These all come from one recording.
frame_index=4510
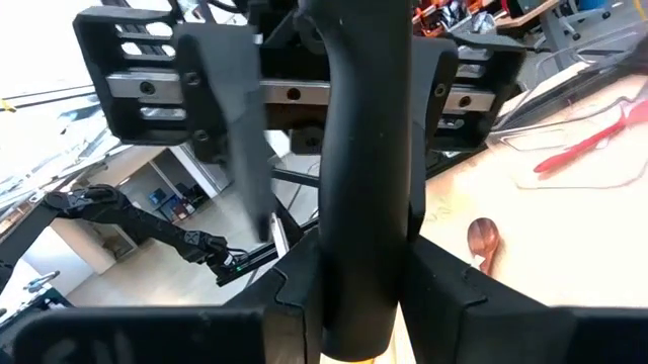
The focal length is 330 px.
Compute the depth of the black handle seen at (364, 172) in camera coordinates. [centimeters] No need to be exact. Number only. 8
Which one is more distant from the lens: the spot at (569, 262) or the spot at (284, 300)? spot at (569, 262)
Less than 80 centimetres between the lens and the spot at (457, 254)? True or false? true
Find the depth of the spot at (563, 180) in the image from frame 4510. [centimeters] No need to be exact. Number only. 45
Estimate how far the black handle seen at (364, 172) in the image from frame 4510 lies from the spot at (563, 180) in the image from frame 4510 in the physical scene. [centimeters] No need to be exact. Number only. 49
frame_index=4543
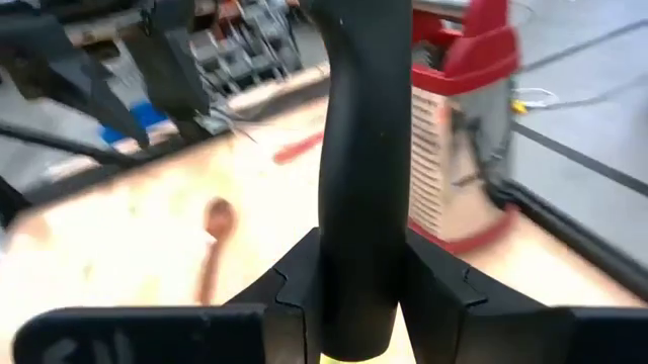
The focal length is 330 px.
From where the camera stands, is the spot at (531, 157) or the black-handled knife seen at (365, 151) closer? black-handled knife seen at (365, 151)
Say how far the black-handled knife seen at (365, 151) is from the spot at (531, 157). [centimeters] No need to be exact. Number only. 193
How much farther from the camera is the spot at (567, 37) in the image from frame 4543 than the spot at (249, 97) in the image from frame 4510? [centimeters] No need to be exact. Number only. 255
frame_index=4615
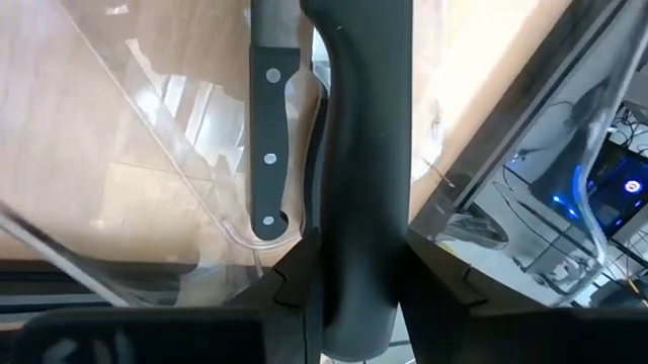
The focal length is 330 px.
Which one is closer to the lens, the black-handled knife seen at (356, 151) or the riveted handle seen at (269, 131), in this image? black-handled knife
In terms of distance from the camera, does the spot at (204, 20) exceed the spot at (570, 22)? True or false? false
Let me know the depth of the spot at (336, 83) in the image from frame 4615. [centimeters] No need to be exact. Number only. 8
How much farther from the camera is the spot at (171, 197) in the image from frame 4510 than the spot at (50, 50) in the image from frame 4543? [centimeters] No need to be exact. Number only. 438
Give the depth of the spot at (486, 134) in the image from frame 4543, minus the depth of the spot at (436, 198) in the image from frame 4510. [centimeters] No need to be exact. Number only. -33
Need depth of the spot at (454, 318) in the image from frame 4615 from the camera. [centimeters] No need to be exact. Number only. 6
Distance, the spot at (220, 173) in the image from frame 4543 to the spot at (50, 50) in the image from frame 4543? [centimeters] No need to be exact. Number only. 43
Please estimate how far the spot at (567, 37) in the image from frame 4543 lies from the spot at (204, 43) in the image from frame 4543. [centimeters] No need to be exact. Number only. 283
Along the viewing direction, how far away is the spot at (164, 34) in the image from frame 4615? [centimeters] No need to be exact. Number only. 12
